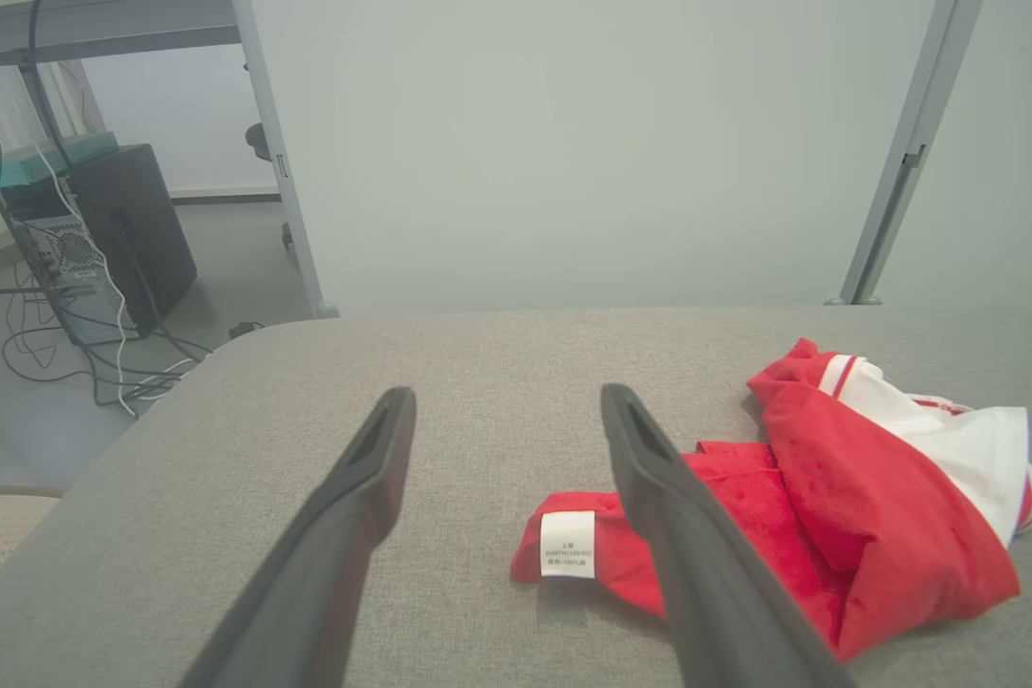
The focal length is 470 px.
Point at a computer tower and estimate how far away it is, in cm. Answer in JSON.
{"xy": [116, 182], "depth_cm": 125.4}
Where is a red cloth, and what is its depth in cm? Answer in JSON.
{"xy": [880, 548], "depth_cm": 19.9}
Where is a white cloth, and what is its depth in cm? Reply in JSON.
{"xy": [973, 440], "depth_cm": 26.3}
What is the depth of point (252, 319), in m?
1.481
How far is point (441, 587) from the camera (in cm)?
26.3
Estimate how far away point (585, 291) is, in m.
0.873
